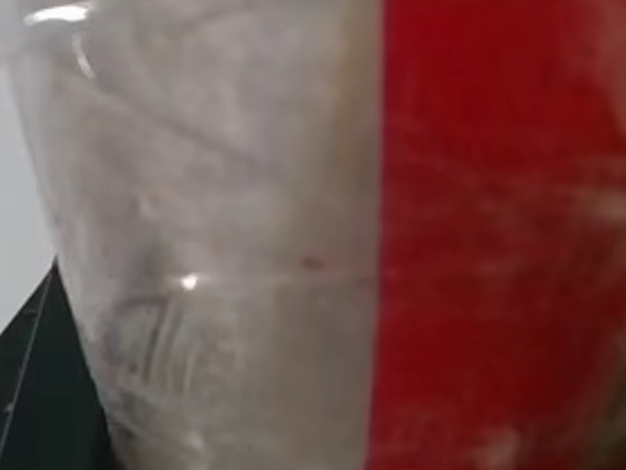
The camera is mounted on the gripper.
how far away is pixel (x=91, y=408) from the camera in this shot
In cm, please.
6.7 centimetres.

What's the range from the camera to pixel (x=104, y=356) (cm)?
6.7 centimetres.

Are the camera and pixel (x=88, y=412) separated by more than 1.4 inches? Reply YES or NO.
YES.

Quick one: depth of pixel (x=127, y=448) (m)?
0.068 metres.

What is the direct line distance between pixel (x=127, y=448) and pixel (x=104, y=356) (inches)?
0.3 inches.

